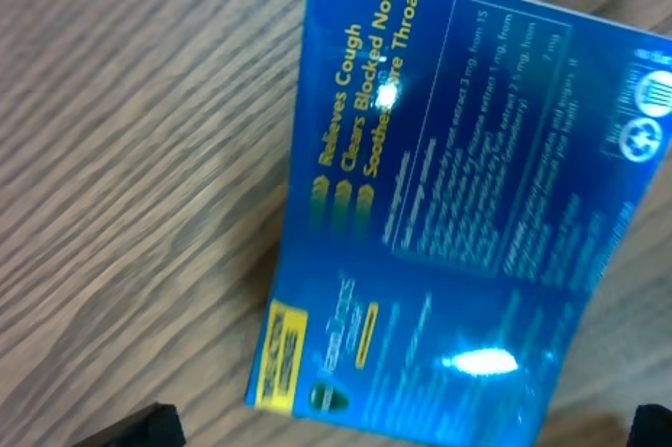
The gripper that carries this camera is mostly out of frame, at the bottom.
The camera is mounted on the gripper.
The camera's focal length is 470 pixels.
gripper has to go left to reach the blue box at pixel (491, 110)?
Nope.

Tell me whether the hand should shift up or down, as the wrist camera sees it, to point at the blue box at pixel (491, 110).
up

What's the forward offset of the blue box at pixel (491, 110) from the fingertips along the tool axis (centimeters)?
2.8

